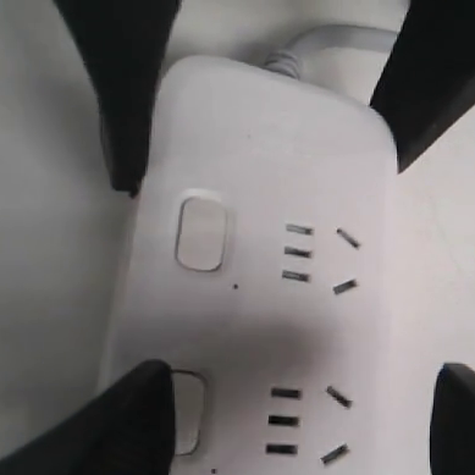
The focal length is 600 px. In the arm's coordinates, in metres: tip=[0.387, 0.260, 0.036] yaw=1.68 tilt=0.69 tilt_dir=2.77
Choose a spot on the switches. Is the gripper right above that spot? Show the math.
Switches: pixel (200, 233)
Where the gripper would land: (272, 434)
Offset right in the image ≈ -0.019 m
Offset up in the image ≈ 0.045 m
Image right, in the arm's axes = (cos(yaw), sin(yaw)) = (cos(1.68), sin(1.68)) = (-0.109, 0.994)
Image up, in the arm's axes = (-sin(yaw), cos(yaw)) = (-0.994, -0.109)
Move = offset right · image right + offset up · image up = -0.019 · (-0.109, 0.994) + 0.045 · (-0.994, -0.109) = (-0.043, -0.024) m
Target = tip + move = (0.387, 0.260) + (-0.043, -0.024) = (0.344, 0.236) m
Distance to move = √((-0.043)² + (-0.024)²) = 0.049 m
Lined up (within 0.02 m)? 0.049 ≥ 0.02, so no
